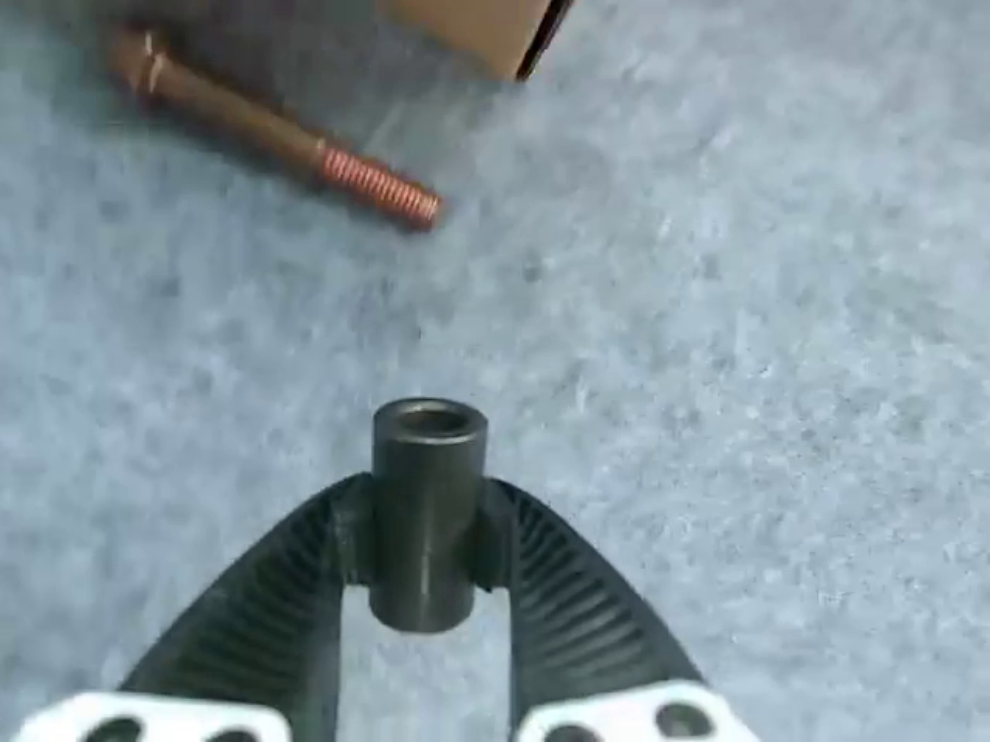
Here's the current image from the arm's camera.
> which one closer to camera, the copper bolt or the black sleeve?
black sleeve
